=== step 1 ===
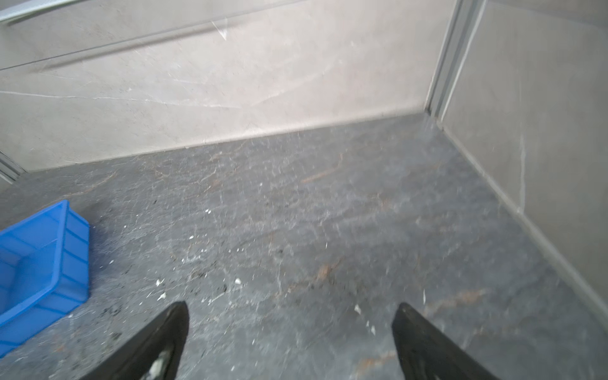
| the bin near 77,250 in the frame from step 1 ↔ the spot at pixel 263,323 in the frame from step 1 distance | 0.338 meters |
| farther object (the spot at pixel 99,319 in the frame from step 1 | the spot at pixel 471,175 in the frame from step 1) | the spot at pixel 471,175 in the frame from step 1 |
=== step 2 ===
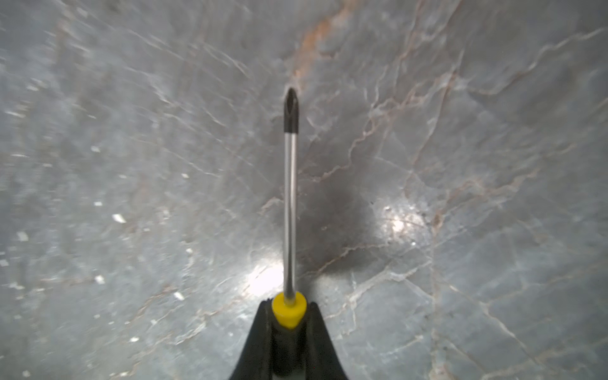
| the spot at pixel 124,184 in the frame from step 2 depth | 0.118 meters |
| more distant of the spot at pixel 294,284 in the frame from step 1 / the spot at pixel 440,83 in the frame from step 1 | the spot at pixel 440,83 in the frame from step 1 |
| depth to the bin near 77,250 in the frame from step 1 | 0.351 meters |
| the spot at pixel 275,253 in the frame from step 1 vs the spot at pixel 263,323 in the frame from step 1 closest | the spot at pixel 263,323 in the frame from step 1 |
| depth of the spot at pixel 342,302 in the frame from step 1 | 0.259 meters |
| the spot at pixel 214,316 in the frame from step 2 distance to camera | 0.132 meters |
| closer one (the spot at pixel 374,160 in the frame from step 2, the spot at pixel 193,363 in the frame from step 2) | the spot at pixel 374,160 in the frame from step 2 |
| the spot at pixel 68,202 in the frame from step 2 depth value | 0.129 meters |
